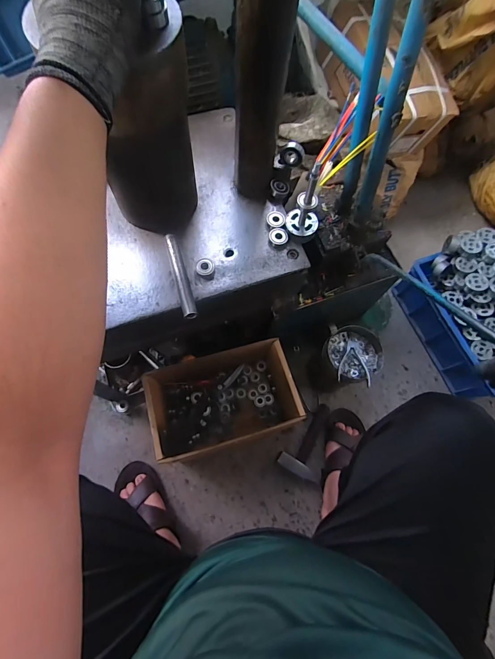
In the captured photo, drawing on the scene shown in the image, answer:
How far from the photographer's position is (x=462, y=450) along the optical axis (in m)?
0.39

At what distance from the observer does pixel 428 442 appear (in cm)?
40.0

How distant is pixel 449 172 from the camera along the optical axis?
1213 mm

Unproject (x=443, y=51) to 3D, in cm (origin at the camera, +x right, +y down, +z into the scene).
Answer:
(54.0, -76.8, 89.4)

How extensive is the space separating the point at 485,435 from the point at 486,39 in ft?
3.41

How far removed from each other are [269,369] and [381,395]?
13.25 inches

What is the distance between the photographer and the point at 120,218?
539 millimetres

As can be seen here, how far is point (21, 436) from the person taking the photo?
165mm

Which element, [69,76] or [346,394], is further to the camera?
[346,394]

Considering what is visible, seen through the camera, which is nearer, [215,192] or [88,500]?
[88,500]

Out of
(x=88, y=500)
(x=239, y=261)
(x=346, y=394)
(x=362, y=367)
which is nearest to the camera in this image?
(x=88, y=500)

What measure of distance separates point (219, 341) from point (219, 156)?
401mm

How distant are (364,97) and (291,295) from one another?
1.045 ft

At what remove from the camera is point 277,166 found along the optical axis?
0.56 meters

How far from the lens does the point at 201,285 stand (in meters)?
0.50

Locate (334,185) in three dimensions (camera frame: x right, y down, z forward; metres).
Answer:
(0.190, -0.312, 0.704)

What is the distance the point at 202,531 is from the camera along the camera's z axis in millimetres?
781

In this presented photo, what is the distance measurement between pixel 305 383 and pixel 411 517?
0.53m

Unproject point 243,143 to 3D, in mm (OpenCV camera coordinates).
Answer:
(-6, -278, 485)

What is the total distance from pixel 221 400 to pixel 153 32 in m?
0.71

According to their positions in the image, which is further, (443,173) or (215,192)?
(443,173)

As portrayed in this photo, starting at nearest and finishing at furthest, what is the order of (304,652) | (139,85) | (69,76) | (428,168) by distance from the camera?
(69,76) → (304,652) → (139,85) → (428,168)

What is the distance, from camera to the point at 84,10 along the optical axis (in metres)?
0.22
